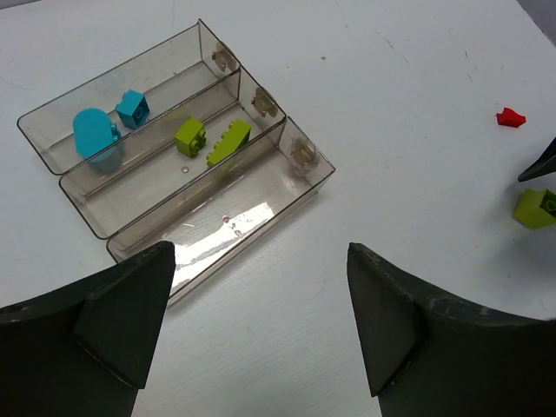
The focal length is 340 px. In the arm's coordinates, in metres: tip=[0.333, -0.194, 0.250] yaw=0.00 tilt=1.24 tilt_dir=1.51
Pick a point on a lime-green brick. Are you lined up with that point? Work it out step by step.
Lime-green brick: pixel (535, 210)
Spot straight below the gripper: (232, 302)
Error right in the image ≈ 0.363 m
Error up in the image ≈ 0.110 m
Image right, in the arm's axes = (cos(yaw), sin(yaw)) = (cos(0.00), sin(0.00)) = (1.000, 0.000)
Image up, in the arm's axes = (-sin(yaw), cos(yaw)) = (0.000, 1.000)
Move = error right · image right + error up · image up = 0.363 · (1.000, 0.000) + 0.110 · (0.000, 1.000) = (0.363, 0.110) m
New position = tip + move = (0.333, -0.194) + (0.363, 0.110) = (0.696, -0.084) m
Distance to move = √(0.363² + 0.110²) = 0.379 m
Lined up (within 0.02 m)? 0.379 ≥ 0.02, so no
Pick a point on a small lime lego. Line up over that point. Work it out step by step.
Small lime lego: pixel (234, 138)
Spot straight below the gripper: (232, 302)
Error right in the image ≈ -0.007 m
Error up in the image ≈ 0.177 m
Image right, in the arm's axes = (cos(yaw), sin(yaw)) = (cos(0.00), sin(0.00)) = (1.000, 0.000)
Image up, in the arm's axes = (-sin(yaw), cos(yaw)) = (0.000, 1.000)
Move = error right · image right + error up · image up = -0.007 · (1.000, 0.000) + 0.177 · (0.000, 1.000) = (-0.007, 0.177) m
New position = tip + move = (0.333, -0.194) + (-0.007, 0.177) = (0.326, -0.017) m
Distance to move = √((-0.007)² + 0.177²) = 0.177 m
Lined up already (within 0.02 m)? 0.177 ≥ 0.02, so no
